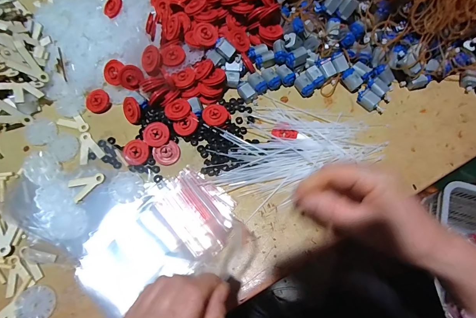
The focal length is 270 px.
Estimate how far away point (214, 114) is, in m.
0.348
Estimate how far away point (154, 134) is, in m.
0.341
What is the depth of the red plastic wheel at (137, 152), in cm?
34.2
